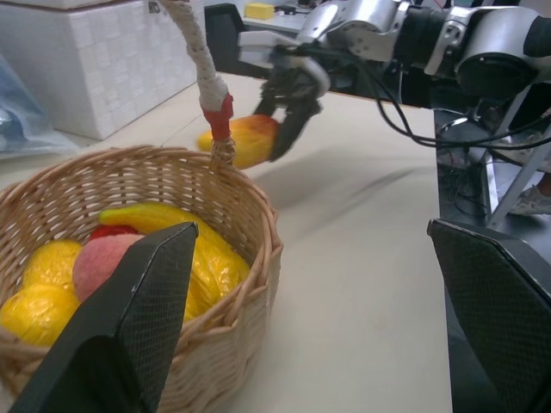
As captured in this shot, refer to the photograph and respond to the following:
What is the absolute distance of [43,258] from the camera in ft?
0.81

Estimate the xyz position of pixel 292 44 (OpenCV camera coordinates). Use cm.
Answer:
(1.6, -16.0, 33.0)

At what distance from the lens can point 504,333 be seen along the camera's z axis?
0.226 ft

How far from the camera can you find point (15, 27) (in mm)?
422

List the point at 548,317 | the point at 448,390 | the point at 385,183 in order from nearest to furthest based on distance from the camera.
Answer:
the point at 548,317 < the point at 448,390 < the point at 385,183

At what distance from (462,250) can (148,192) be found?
0.28 m

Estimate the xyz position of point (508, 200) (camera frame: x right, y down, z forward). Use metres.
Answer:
(0.822, -0.024, 1.184)

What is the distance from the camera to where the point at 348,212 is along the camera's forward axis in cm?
39.9

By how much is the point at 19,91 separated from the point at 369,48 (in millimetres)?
419

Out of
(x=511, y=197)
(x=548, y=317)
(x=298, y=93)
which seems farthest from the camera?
(x=511, y=197)

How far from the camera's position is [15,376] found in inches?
6.04

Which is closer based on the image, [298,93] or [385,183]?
[298,93]

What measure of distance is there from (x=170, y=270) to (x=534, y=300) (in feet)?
0.24

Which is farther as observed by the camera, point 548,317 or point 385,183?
point 385,183

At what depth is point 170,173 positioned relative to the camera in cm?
30.8

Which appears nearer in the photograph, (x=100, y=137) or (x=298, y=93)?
(x=298, y=93)

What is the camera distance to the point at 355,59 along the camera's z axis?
0.35m

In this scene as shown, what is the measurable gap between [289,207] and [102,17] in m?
0.35

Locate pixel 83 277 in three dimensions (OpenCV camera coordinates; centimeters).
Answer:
(-11.5, 4.2, 20.3)

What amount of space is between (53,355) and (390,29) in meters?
0.37

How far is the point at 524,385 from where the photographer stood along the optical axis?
0.06 meters

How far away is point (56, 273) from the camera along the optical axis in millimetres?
238

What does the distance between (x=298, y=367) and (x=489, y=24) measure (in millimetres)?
343
